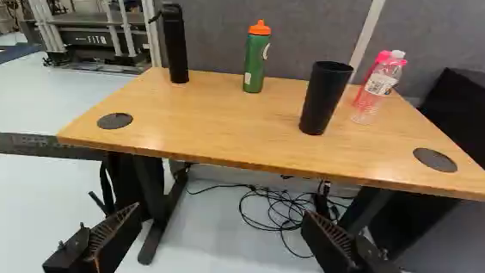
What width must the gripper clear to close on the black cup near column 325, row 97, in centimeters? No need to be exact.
7 centimeters.
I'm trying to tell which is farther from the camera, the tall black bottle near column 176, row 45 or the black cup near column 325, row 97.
The tall black bottle.
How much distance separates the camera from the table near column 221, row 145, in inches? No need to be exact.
20 inches.
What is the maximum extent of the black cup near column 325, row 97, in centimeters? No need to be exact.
17 centimeters.
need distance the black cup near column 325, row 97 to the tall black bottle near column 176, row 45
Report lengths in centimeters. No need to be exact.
51 centimeters.
